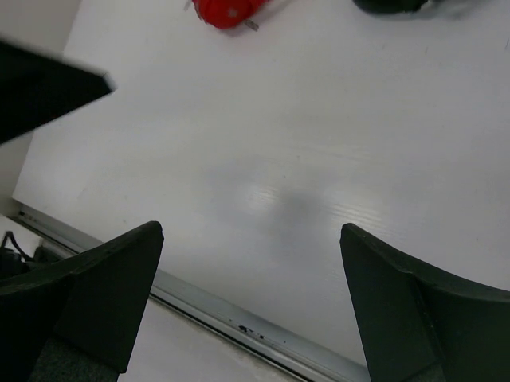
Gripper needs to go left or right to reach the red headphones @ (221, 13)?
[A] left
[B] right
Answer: A
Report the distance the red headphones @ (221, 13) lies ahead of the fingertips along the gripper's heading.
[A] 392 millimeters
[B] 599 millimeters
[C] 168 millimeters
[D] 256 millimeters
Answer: A
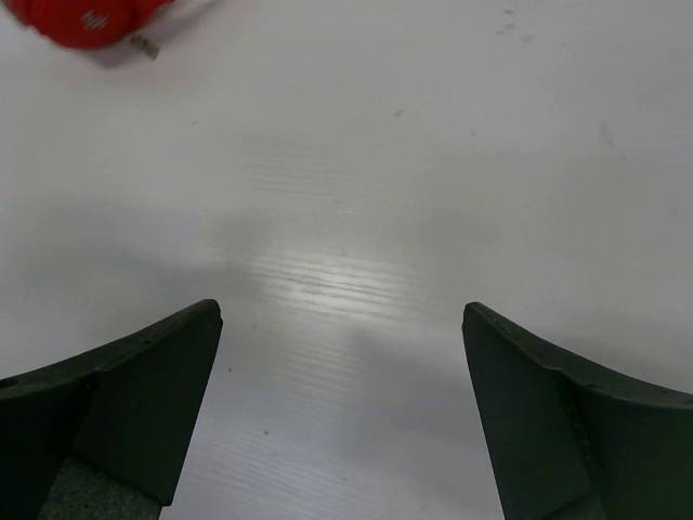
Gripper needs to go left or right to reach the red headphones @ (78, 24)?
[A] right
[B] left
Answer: B
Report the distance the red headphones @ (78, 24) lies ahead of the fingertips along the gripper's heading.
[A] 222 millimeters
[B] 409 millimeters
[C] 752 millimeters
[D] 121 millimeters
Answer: A
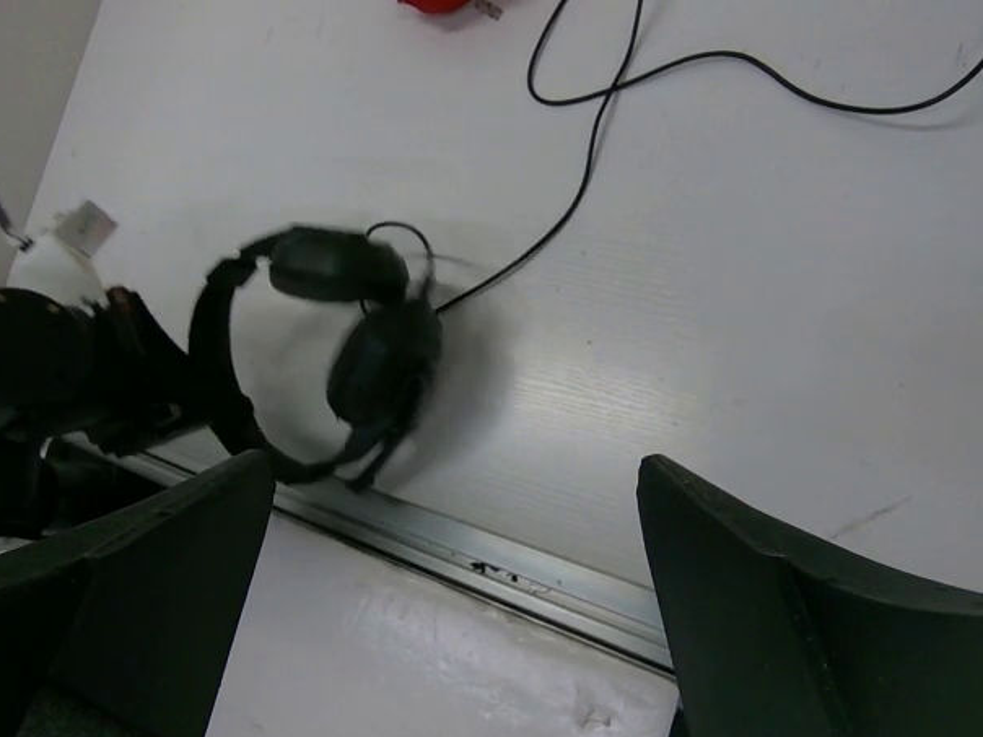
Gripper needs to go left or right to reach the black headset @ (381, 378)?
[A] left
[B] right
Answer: A
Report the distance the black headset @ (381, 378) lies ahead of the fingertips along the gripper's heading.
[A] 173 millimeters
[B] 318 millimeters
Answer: A
